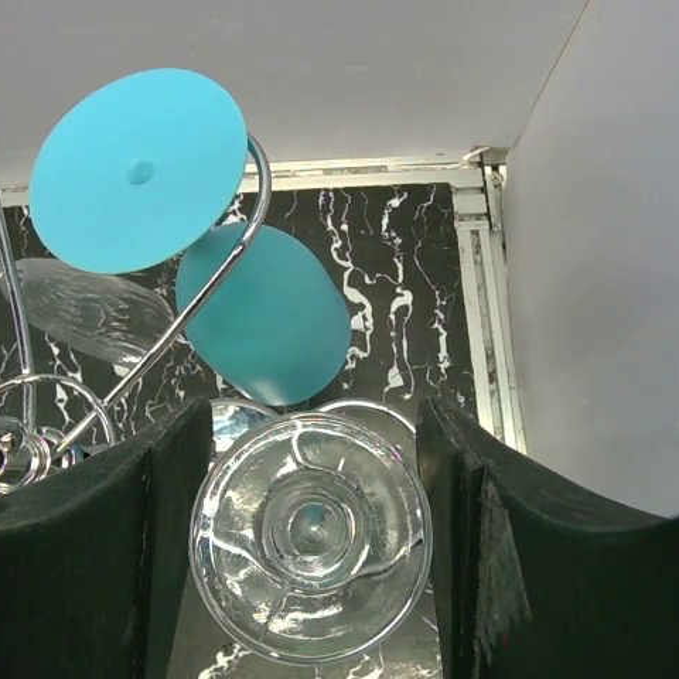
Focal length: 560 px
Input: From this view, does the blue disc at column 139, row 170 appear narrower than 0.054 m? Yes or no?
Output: no
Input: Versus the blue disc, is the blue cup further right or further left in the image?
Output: right
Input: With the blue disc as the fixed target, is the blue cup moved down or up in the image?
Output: up
